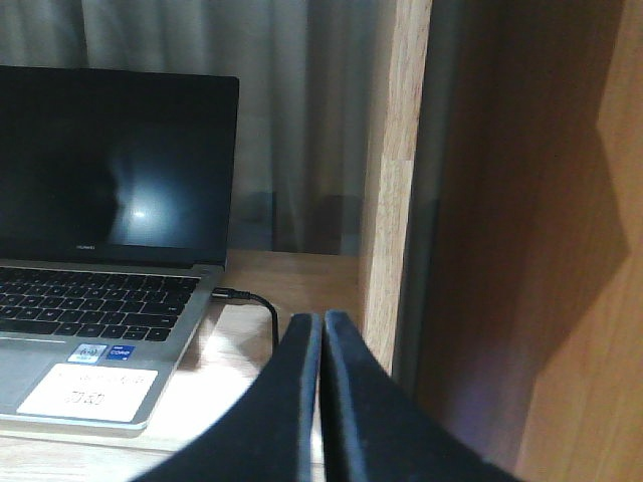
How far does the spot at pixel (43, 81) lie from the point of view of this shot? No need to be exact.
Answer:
22 in, roughly.
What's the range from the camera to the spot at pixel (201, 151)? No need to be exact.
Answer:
It's 21 in away.
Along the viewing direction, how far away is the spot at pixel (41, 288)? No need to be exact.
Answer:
Its depth is about 19 in.
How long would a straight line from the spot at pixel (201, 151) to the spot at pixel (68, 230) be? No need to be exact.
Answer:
Approximately 7 in.
